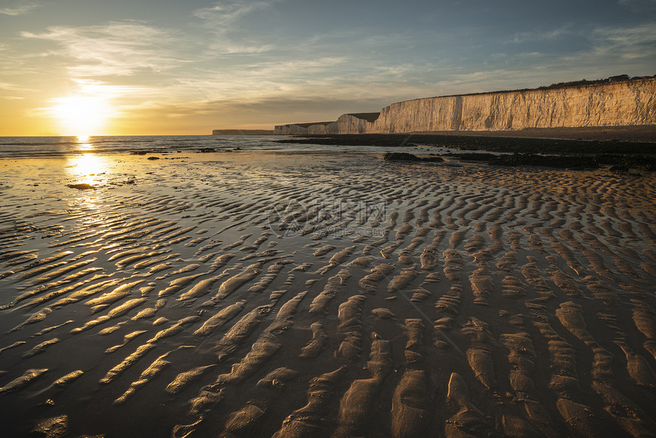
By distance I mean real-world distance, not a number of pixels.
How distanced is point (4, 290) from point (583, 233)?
10083 mm

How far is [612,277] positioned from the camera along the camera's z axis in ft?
14.9

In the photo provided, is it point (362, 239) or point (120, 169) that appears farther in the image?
point (120, 169)

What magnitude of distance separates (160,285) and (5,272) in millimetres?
2558

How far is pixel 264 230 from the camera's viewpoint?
6.90 m

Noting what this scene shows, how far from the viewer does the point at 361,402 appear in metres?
2.46

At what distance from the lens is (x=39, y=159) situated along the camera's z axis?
2723cm

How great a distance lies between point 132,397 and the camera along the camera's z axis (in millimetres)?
2506

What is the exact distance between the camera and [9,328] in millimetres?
3361

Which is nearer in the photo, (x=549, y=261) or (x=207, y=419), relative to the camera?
(x=207, y=419)

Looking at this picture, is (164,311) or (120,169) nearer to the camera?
(164,311)

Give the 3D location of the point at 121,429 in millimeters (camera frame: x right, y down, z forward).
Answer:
(-1518, 1546, 2264)

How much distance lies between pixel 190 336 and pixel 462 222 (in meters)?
6.45

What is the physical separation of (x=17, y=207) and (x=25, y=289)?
673 centimetres

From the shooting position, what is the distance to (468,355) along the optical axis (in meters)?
2.97

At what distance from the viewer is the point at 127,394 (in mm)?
2533

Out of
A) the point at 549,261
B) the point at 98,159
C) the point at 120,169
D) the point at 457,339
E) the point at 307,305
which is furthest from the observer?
the point at 98,159

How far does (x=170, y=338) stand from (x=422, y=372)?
2.56 m

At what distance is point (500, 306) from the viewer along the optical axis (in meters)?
3.84

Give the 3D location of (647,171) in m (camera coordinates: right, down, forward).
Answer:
(16.26, -2.42, 15.64)

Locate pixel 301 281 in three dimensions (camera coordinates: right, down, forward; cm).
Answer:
(-39, 92, 455)

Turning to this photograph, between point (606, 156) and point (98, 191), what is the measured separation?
29368mm

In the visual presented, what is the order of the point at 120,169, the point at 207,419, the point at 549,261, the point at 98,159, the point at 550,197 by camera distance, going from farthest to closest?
the point at 98,159 > the point at 120,169 > the point at 550,197 > the point at 549,261 > the point at 207,419
